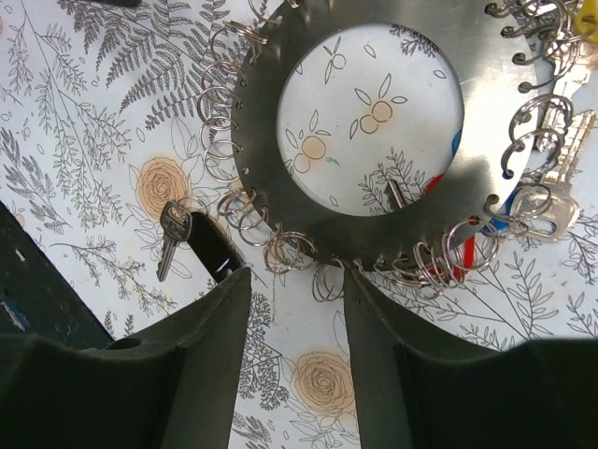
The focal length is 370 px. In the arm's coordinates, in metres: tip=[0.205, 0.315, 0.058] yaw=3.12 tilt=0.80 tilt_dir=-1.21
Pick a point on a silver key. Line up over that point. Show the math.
Silver key: pixel (175, 219)
Going straight down, the gripper lands at: (326, 255)
Error right in the image ≈ -0.094 m
Error up in the image ≈ 0.014 m
Image right, in the arm's axes = (cos(yaw), sin(yaw)) = (cos(3.12), sin(3.12)) = (-1.000, 0.022)
Image up, in the arm's axes = (-sin(yaw), cos(yaw)) = (-0.022, -1.000)
Move = error right * image right + error up * image up = -0.094 * (-1.000, 0.022) + 0.014 * (-0.022, -1.000) = (0.094, -0.016) m
New position = tip + move = (0.205, 0.315) + (0.094, -0.016) = (0.299, 0.299) m
Length of the move = sqrt(0.094^2 + (-0.016)^2) = 0.095 m
Lined up before the move (within 0.02 m)? 0.095 >= 0.02, so no
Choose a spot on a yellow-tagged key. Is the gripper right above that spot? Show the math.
Yellow-tagged key: pixel (580, 30)
Going straight down, the gripper lands at: (326, 255)
Error right in the image ≈ 0.099 m
Error up in the image ≈ 0.094 m
Image right, in the arm's axes = (cos(yaw), sin(yaw)) = (cos(3.12), sin(3.12)) = (-1.000, 0.022)
Image up, in the arm's axes = (-sin(yaw), cos(yaw)) = (-0.022, -1.000)
Move = error right * image right + error up * image up = 0.099 * (-1.000, 0.022) + 0.094 * (-0.022, -1.000) = (-0.101, -0.092) m
New position = tip + move = (0.205, 0.315) + (-0.101, -0.092) = (0.104, 0.223) m
Length of the move = sqrt((-0.101)^2 + (-0.092)^2) = 0.137 m
Lined up (within 0.02 m)? 0.137 >= 0.02, so no
